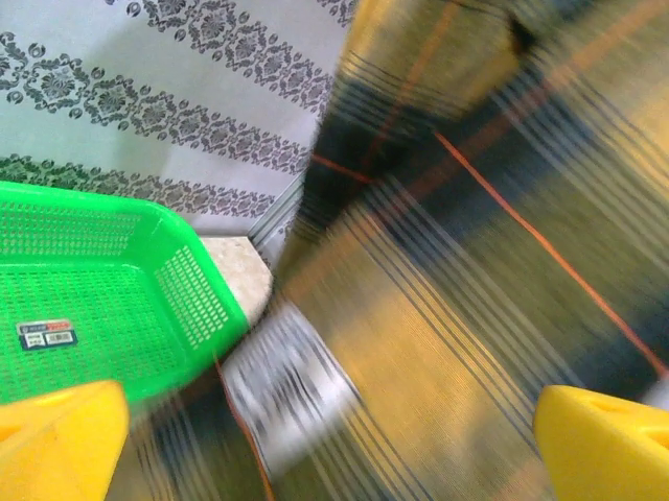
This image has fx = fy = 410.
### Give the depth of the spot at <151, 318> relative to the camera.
562 mm.

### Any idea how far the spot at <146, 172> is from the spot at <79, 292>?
193 mm.

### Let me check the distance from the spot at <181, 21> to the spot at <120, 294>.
349 mm.

